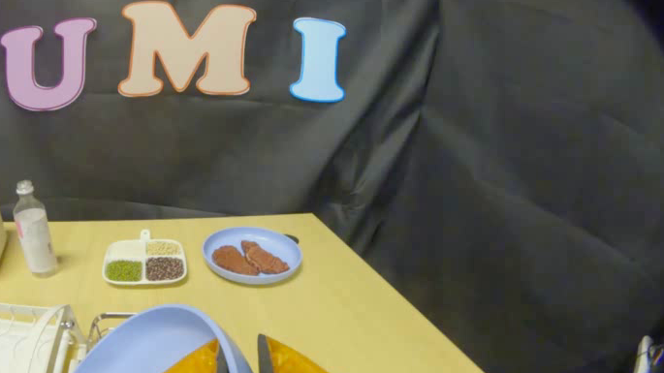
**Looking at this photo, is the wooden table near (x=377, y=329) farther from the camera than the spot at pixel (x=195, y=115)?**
No

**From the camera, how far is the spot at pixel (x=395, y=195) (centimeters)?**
It's 117.3 centimeters away.

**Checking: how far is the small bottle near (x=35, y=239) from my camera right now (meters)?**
Estimated at 0.358 meters.

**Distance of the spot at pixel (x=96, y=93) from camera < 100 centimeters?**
Yes

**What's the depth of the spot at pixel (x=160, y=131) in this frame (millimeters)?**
It's roughly 768 millimeters from the lens.

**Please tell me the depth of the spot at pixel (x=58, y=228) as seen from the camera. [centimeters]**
It's roughly 54.6 centimeters from the lens.

